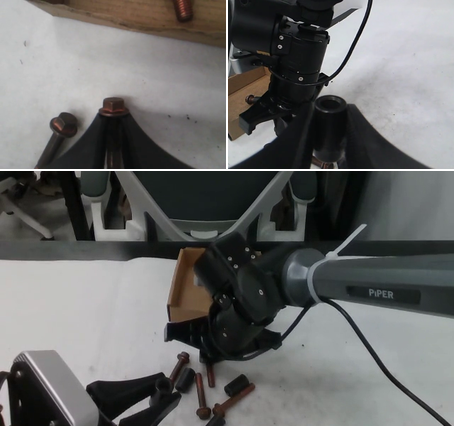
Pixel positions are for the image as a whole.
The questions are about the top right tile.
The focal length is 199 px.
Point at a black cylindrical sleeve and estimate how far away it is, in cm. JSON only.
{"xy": [329, 116], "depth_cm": 10.1}
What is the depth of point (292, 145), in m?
0.073
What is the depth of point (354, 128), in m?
0.087
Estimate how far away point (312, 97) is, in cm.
28.6
